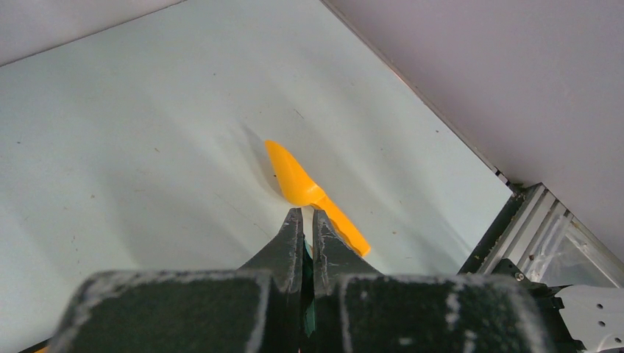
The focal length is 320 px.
Q: Give me the range from the camera to the spot at 409,261.
A: 518 millimetres
Q: Give me the range from the camera to the spot at 147,65.
A: 526 millimetres
Q: Give me the range from the camera to the spot at 230,314.
A: 32 millimetres
Q: Give me the range from the camera to the spot at 135,151.
A: 467 millimetres
Q: Give me the range from the camera to the spot at 91,275.
A: 393 millimetres
